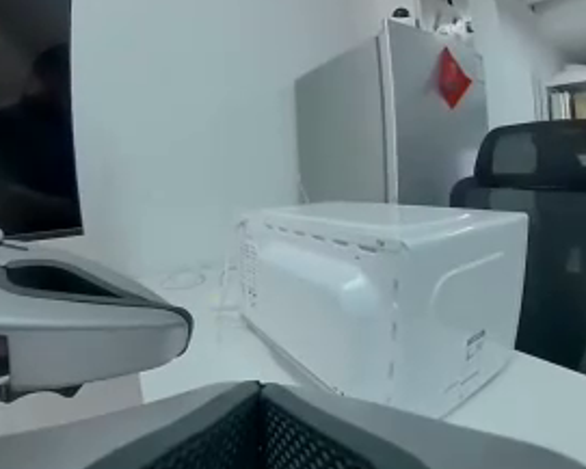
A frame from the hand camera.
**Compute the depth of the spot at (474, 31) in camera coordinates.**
About 1.514 m

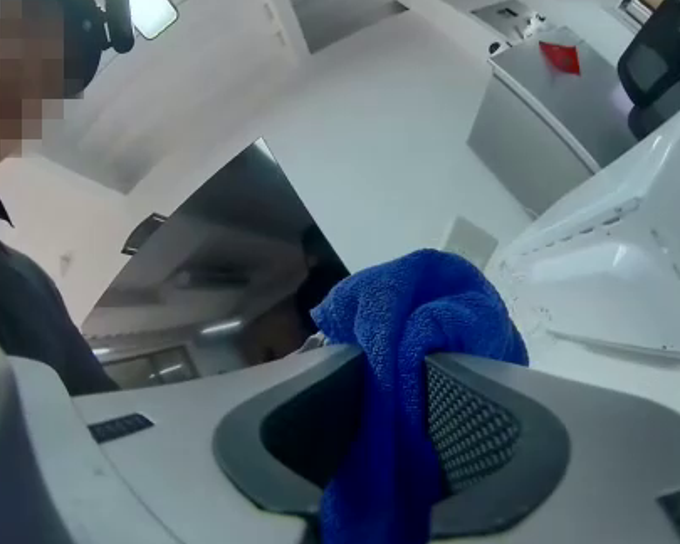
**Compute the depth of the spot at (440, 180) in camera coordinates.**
About 1.098 m

